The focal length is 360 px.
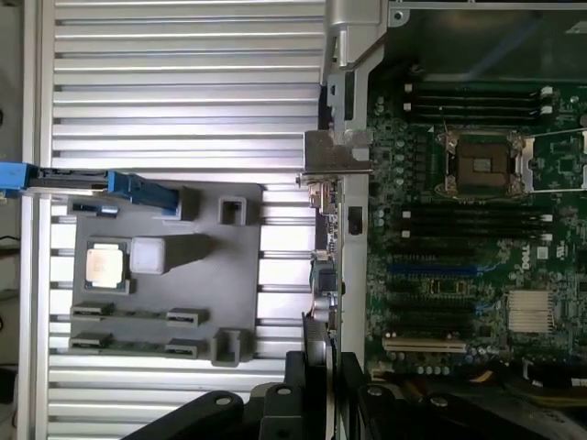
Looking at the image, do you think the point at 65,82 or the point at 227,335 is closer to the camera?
the point at 227,335

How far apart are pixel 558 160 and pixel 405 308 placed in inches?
9.12

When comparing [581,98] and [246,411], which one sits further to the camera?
[581,98]

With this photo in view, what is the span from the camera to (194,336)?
1.354 ft

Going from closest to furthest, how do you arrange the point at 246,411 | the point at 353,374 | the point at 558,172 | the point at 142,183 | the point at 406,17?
the point at 246,411 < the point at 353,374 < the point at 406,17 < the point at 142,183 < the point at 558,172

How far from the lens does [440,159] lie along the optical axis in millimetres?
391

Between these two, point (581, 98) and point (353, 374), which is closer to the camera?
point (353, 374)

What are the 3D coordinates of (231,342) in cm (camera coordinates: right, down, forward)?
(-6.8, 13.1, 40.0)

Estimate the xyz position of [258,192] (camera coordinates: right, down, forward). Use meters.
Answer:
(-0.040, -0.037, 0.417)

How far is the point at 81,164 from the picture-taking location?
431 millimetres

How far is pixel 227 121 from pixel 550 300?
40.8 centimetres

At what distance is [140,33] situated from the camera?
1.410 feet

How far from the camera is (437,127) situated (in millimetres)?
392

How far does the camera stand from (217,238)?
41.6 cm

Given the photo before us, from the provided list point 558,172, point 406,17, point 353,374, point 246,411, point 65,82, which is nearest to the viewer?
point 246,411

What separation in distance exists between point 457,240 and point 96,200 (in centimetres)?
36.3

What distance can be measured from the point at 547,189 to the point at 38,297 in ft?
1.953

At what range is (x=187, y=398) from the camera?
1.377 ft

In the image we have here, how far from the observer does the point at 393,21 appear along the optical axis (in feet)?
0.821

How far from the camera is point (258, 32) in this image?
16.62 inches

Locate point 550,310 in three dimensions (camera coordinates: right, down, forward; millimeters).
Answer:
(278, 93, 385)

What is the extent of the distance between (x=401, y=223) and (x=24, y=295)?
44.7 centimetres

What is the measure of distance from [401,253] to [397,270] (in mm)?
19
